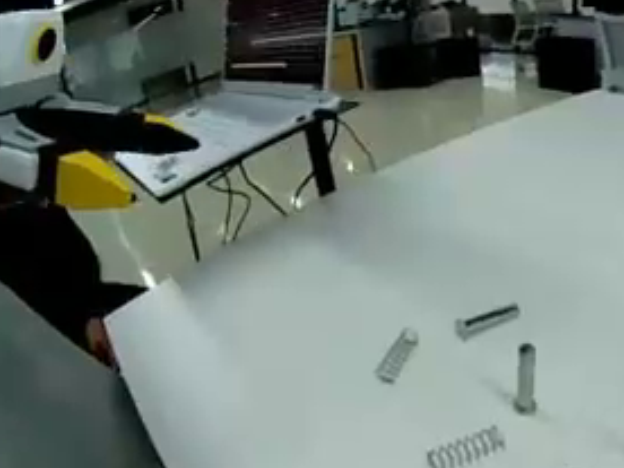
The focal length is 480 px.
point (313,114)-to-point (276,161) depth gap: 112.3 in
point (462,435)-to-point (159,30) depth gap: 215.6 in
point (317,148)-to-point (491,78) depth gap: 157.8 in
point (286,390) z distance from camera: 15.0 in
